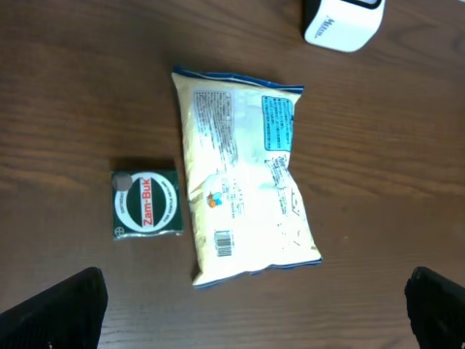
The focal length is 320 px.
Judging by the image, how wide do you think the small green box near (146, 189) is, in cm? 6.0
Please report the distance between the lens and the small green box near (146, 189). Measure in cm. 29.5
